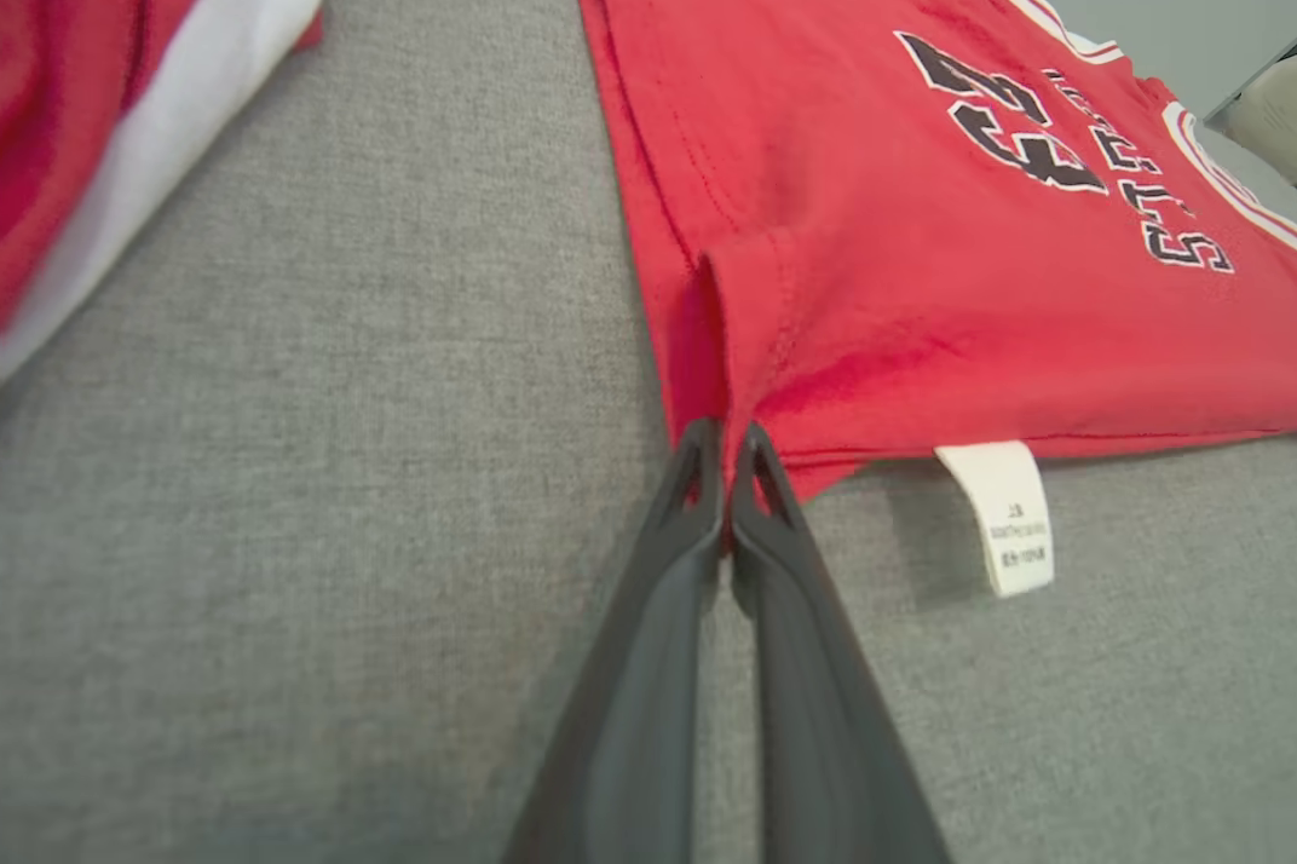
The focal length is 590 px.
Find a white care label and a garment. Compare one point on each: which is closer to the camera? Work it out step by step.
White care label: pixel (992, 468), depth ≈ 12.3 cm
Garment: pixel (960, 260), depth ≈ 16.5 cm
Comparison: 12.3 < 16.5
Closer: white care label
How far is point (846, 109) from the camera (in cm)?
17.7
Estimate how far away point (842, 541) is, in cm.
12.0
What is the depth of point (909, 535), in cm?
12.7
